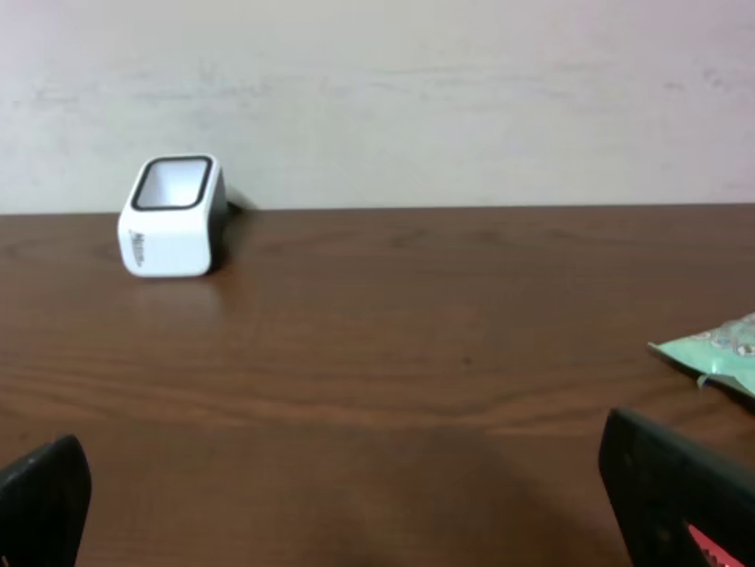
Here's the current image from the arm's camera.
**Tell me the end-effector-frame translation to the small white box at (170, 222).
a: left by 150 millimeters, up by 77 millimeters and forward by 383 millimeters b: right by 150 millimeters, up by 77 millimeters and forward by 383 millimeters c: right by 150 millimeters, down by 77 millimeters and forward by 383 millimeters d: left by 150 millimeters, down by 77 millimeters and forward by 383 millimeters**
d

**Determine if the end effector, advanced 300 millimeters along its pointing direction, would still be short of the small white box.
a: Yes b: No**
a

